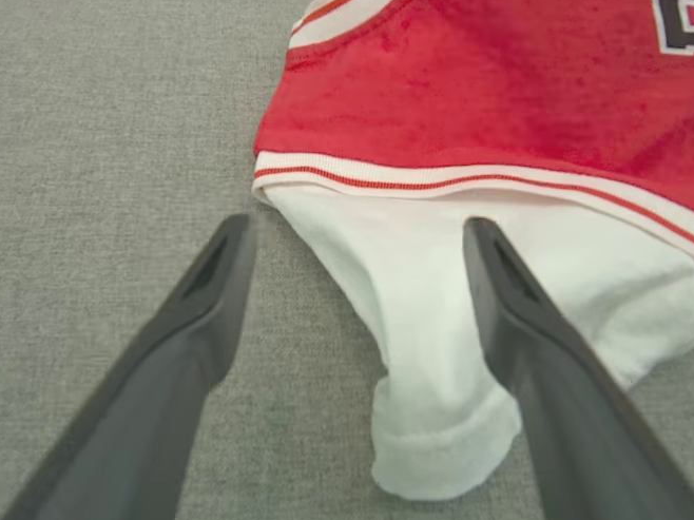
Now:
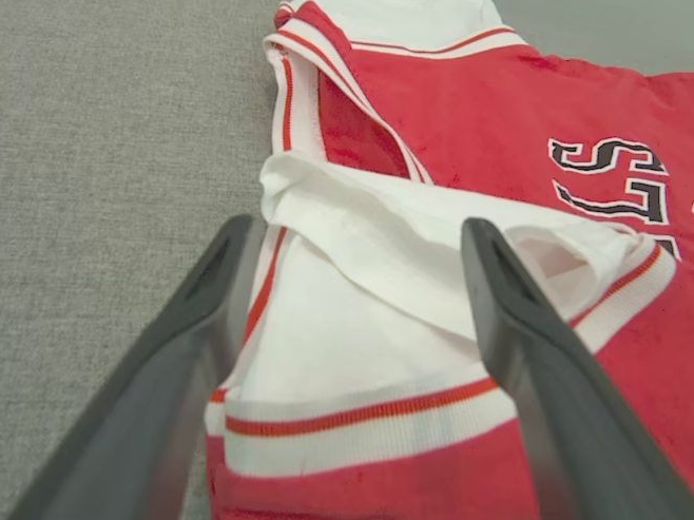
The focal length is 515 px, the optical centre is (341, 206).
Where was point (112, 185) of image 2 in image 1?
[211, 30]
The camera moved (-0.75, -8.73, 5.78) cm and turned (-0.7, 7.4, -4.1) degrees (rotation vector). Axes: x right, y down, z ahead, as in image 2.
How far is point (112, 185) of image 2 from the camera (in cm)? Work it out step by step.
In image 1: (211, 30)
Lens distortion: small
Without the rotation = (211, 30) rotated by (0.7, -7.4, 4.1) degrees = (151, 4)
Parallax in y = 4 - 185 = -181 px
Pixels from centre = 4 - 206 = -202 px
Depth = (focal length * move down - pixels from centre * move ahead) / parallax = (515 * (-8.73) - (-202) * 5.78) / (-181) = (-4495.95 - (-1167.56)) / (-181) = -3328.39 / (-181) = 18.4 cm
